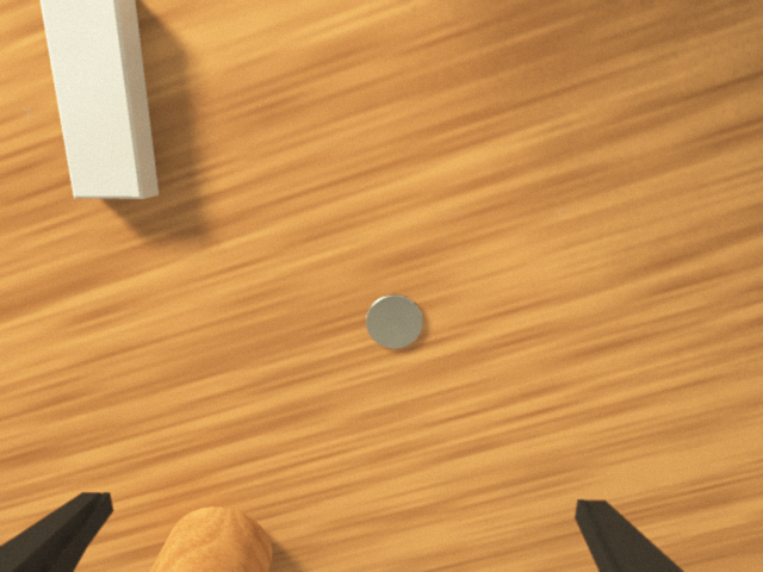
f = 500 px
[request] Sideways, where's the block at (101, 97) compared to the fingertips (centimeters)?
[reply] left: 8.3 centimeters
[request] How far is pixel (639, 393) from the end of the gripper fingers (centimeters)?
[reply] 15.2 centimeters
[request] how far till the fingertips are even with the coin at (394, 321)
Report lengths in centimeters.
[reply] 9.9 centimeters
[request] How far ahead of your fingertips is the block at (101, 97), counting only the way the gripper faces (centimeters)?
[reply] 8.8 centimeters
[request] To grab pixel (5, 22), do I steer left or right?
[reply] left
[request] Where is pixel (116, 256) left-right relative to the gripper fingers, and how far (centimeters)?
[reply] left: 9.4 centimeters
